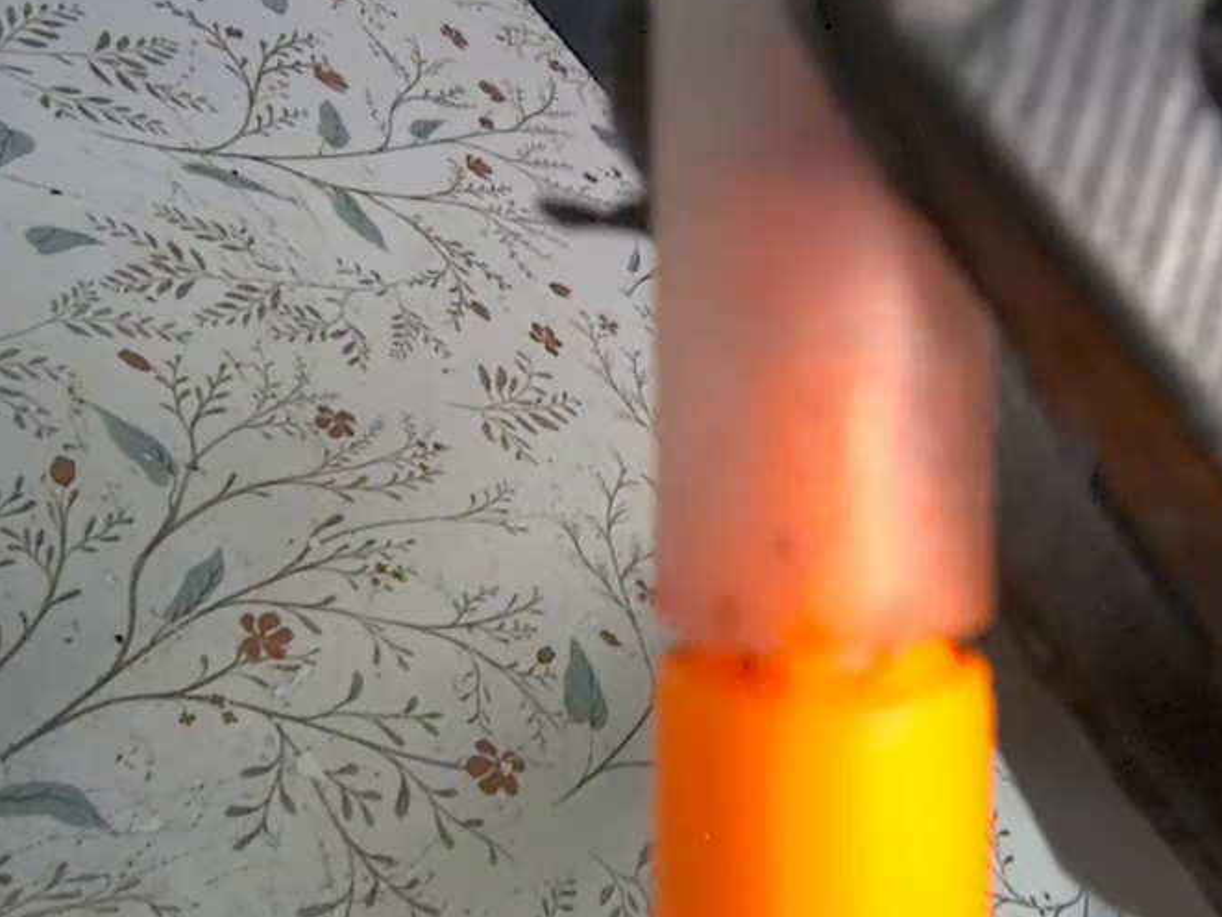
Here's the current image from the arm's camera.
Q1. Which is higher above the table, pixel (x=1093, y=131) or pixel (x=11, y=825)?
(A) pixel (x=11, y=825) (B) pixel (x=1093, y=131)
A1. (B)

